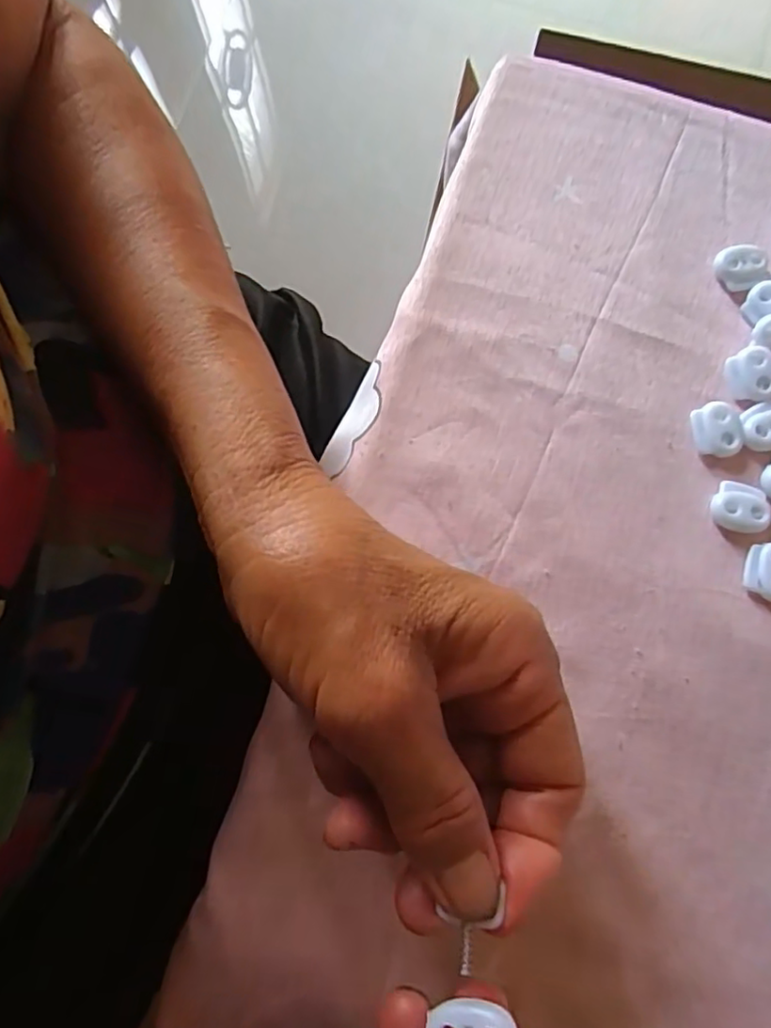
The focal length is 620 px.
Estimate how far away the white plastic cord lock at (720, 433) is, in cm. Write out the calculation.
Edges: (716, 401), (716, 458)
Physical span ≈ 2.3 cm
Span in the image = 458 − 401 = 57 px
Distance = focal length × physical span ÷ span in the image = 620 × 2.3 ÷ 57 = 25.0 cm
